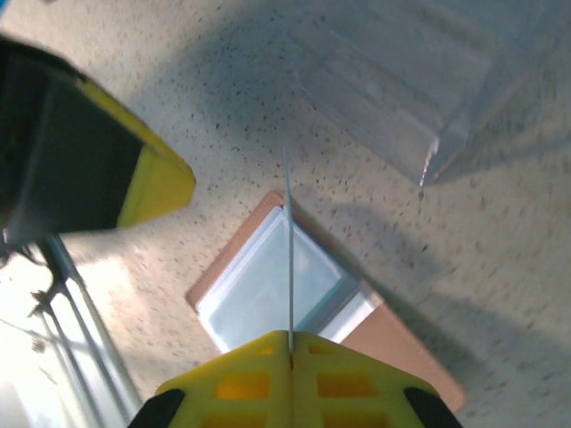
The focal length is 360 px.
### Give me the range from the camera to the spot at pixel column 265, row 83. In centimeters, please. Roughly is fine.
25

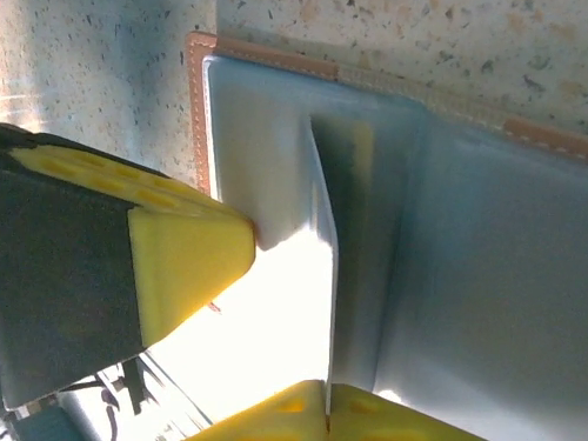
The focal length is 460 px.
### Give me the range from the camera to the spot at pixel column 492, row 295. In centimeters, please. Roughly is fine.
9

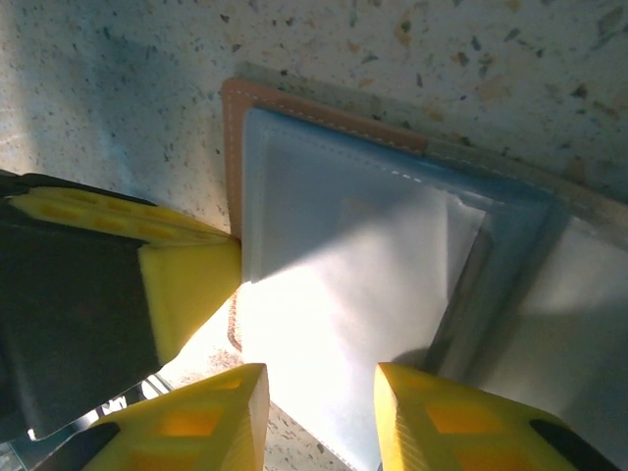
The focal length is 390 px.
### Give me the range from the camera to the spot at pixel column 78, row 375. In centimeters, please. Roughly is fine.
10

